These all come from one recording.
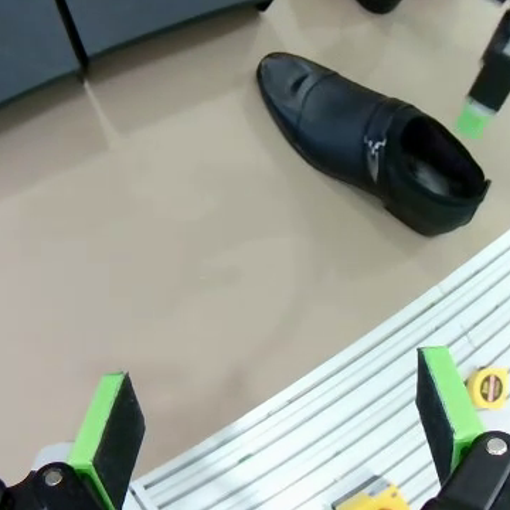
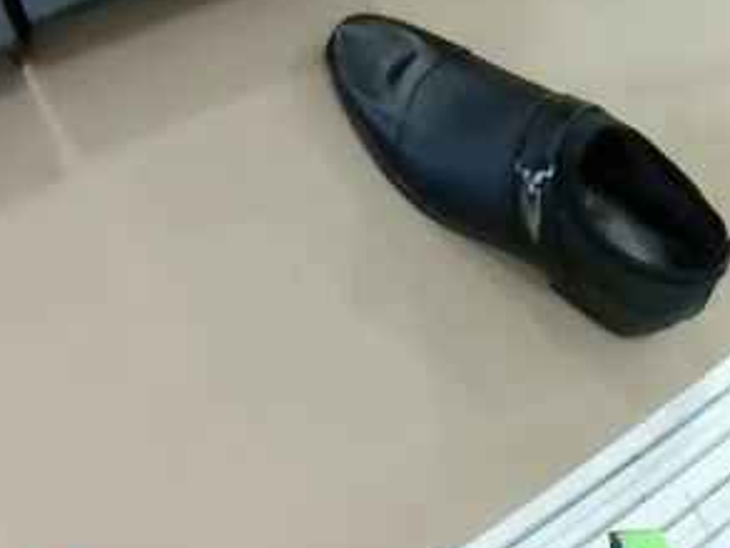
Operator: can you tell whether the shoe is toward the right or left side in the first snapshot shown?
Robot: right
